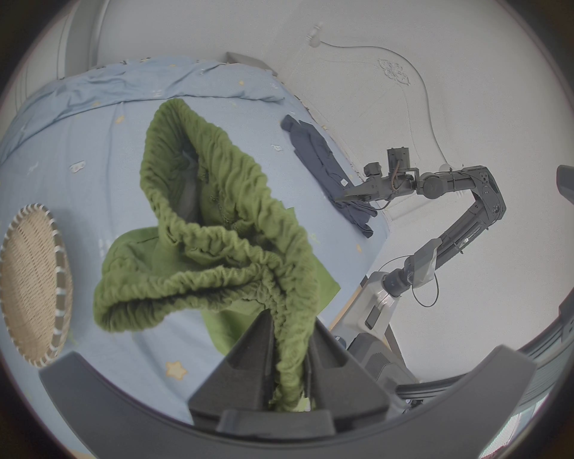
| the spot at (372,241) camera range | 622 mm |
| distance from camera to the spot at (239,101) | 549 mm |
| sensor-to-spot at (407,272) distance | 401 mm |
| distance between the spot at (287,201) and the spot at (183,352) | 428 mm |
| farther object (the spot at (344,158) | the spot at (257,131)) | The spot at (344,158) |
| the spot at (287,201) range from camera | 448 mm |
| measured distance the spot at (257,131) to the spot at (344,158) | 555 mm |
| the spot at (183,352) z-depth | 185 mm |
